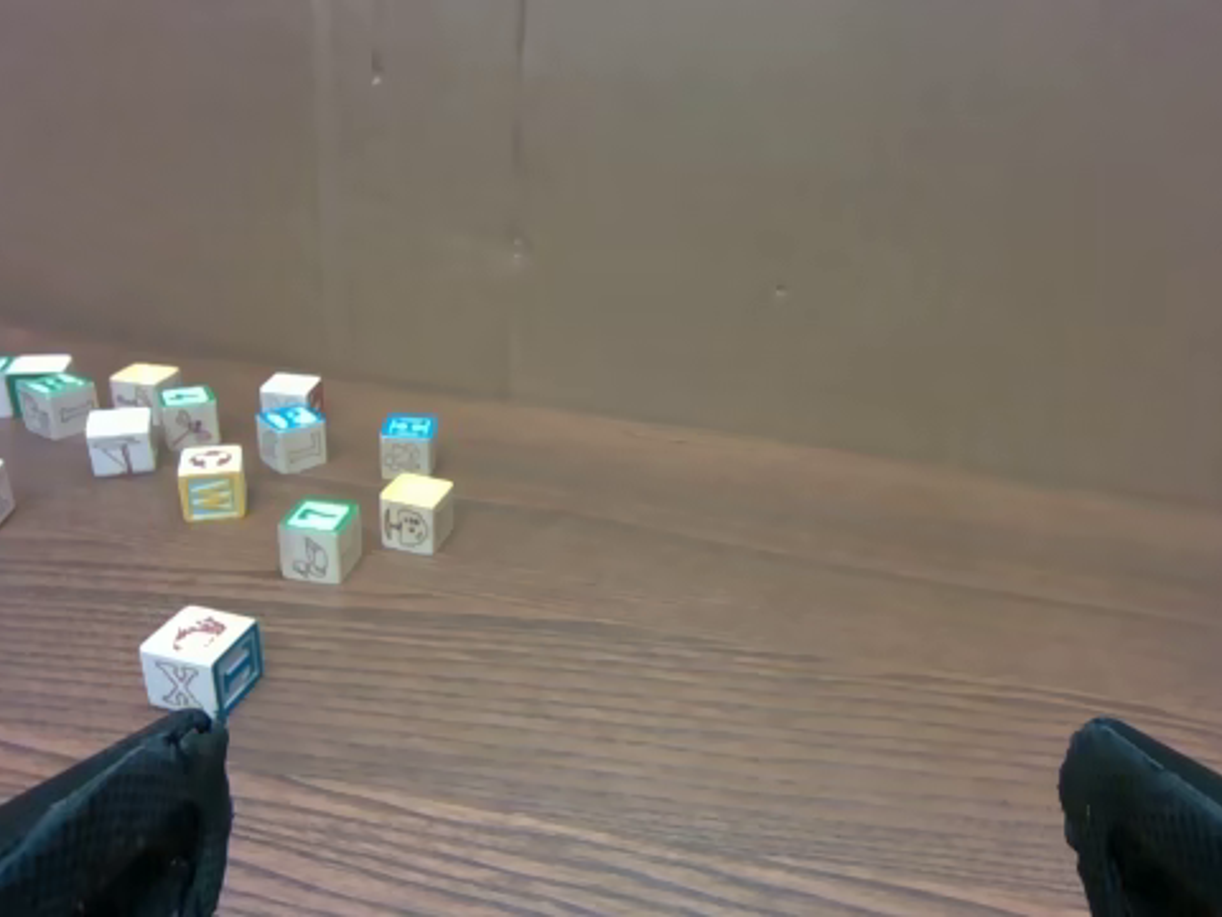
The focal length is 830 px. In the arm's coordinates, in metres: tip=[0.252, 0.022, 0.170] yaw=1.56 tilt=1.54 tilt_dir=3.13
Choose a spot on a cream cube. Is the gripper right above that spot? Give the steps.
Cream cube: pixel (316, 533)
Where the gripper would land: below the image
Error right in the image ≈ -0.156 m
Error up in the image ≈ 0.271 m
Image right, in the arm's axes = (cos(yaw), sin(yaw)) = (cos(1.56), sin(1.56)) = (0.011, 1.000)
Image up, in the arm's axes = (-sin(yaw), cos(yaw)) = (-1.000, 0.011)
Move = error right · image right + error up · image up = -0.156 · (0.011, 1.000) + 0.271 · (-1.000, 0.011) = (-0.273, -0.153) m
Target = tip + move = (0.252, 0.022) + (-0.273, -0.153) = (-0.021, -0.131) m
Length of the move = √((-0.273)² + (-0.153)²) = 0.313 m
Lined up (within 0.02 m)? 0.313 ≥ 0.02, so no
